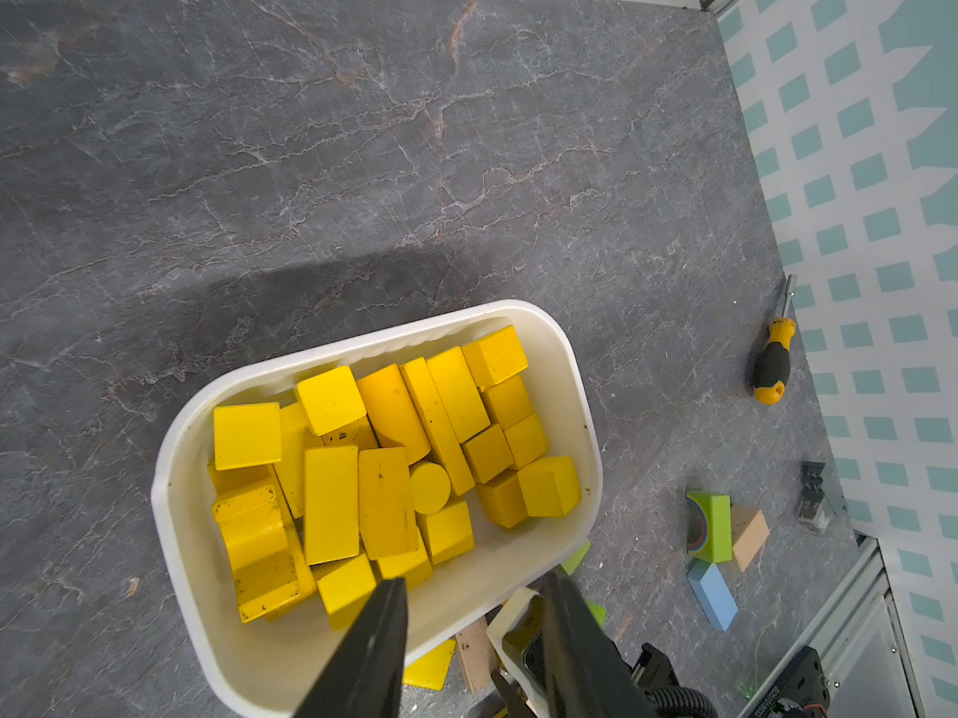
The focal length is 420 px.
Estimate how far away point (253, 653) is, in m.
0.215
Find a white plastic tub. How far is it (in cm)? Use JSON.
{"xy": [262, 661], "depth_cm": 21.6}
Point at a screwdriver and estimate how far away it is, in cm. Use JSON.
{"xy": [770, 375], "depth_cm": 47.7}
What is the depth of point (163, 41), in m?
0.255
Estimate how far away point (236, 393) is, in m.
0.212
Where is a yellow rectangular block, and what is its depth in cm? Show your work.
Pixel: (330, 464)
Opposite edges: (305, 505), (358, 504)
Size in the image = √((358 − 305)² + (505 − 504)²) = 53 px
True size ≈ 2.9 cm
Distance = focal length × true size / size in the image = 420 × 2.9 / 53 = 23.0 cm
